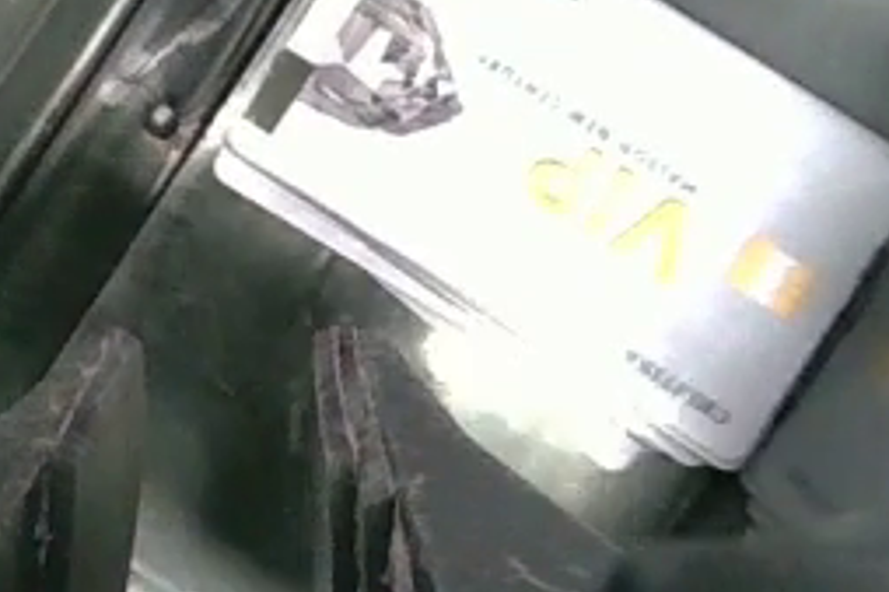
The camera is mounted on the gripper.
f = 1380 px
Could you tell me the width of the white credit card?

5.7 centimeters

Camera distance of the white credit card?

20.9 centimeters

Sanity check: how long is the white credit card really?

9.3 centimeters

